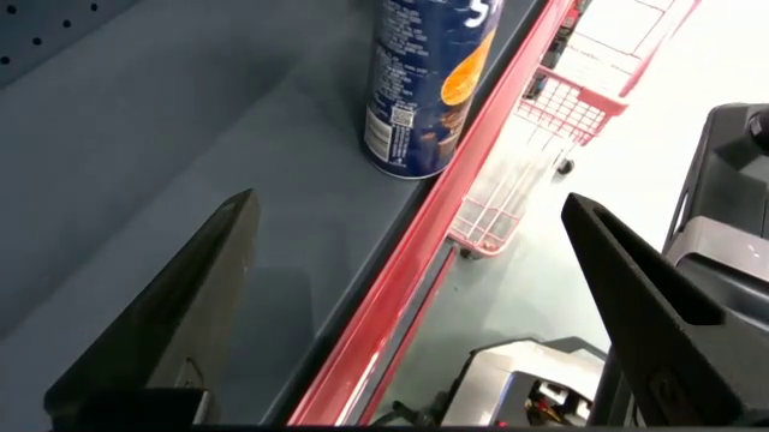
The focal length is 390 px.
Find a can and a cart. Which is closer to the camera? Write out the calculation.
Can: at (434, 34), depth ≈ 18.0 cm
Cart: at (567, 107), depth ≈ 73.0 cm
Depths: 18.0 < 73.0
Answer: can
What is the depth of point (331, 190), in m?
0.253
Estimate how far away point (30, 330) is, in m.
0.203
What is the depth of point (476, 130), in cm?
29.0
